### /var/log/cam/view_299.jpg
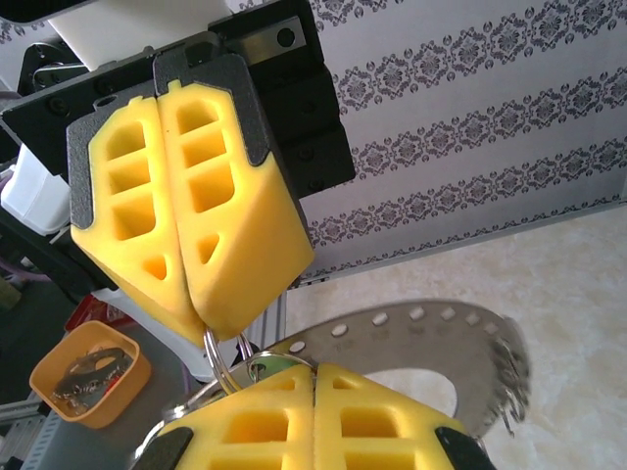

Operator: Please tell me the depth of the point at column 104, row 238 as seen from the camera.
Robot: 0.086 metres
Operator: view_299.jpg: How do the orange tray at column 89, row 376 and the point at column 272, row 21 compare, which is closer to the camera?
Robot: The point at column 272, row 21
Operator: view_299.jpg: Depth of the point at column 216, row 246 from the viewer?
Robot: 0.083 metres
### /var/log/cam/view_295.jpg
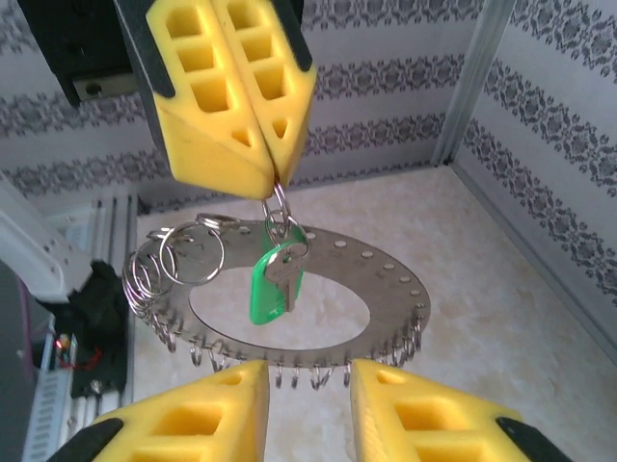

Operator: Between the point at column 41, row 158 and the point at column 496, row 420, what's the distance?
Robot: 0.825 metres
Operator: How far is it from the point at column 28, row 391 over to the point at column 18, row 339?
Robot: 0.094 metres
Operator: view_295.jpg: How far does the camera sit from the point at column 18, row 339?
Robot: 0.575 metres
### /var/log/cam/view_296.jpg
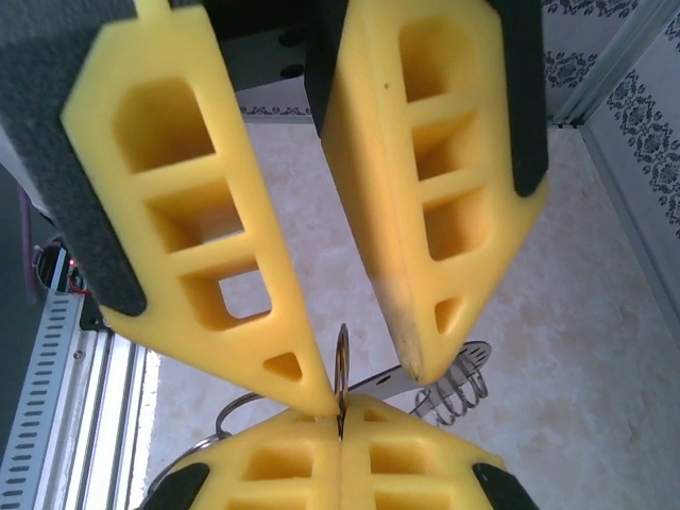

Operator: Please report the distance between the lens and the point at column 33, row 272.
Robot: 0.528 metres
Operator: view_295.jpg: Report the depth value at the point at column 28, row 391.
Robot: 0.524 metres
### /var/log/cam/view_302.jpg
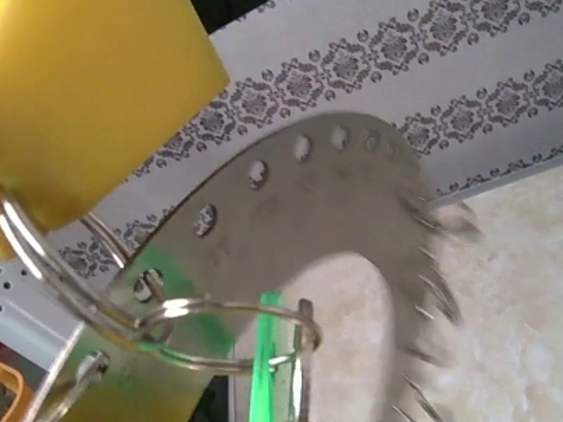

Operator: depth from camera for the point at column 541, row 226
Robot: 0.639 metres
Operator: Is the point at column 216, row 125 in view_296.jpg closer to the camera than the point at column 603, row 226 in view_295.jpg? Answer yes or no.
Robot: Yes
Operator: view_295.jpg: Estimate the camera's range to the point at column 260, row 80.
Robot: 0.116 metres
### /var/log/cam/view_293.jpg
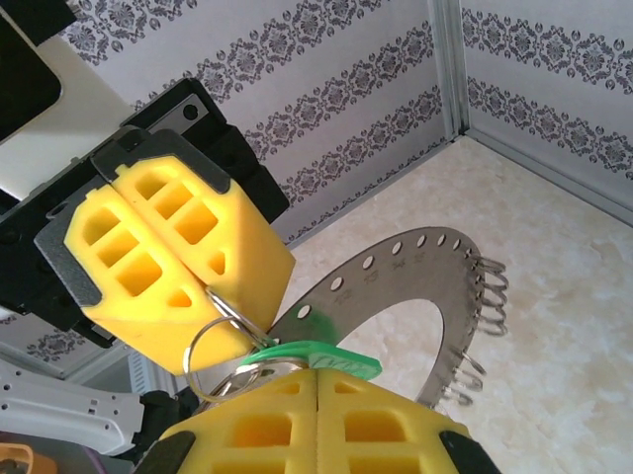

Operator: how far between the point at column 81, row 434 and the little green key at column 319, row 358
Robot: 0.478 metres
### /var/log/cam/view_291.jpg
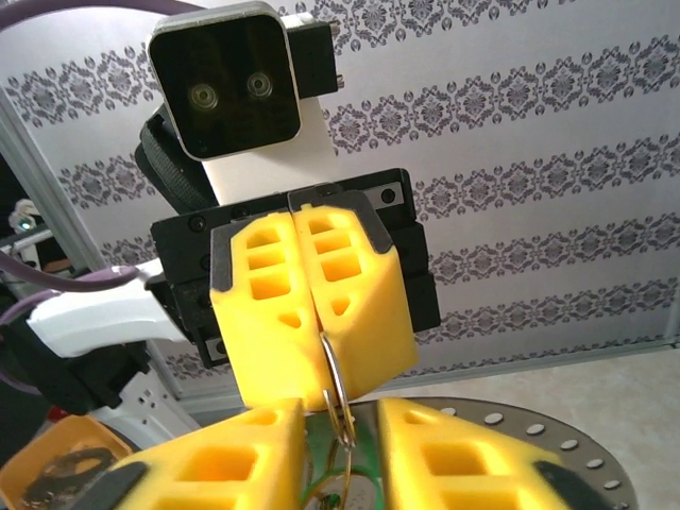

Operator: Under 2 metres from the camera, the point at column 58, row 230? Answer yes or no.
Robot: Yes
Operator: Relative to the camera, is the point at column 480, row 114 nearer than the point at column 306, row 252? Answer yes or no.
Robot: No
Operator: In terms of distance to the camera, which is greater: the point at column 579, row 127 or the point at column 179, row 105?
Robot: The point at column 579, row 127
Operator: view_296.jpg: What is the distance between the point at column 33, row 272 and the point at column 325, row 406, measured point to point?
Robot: 0.601 metres
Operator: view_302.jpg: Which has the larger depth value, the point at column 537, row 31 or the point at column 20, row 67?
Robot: The point at column 537, row 31
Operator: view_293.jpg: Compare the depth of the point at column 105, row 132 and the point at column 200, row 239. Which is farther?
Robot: The point at column 105, row 132
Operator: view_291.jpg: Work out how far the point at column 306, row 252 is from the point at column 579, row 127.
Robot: 0.628 metres
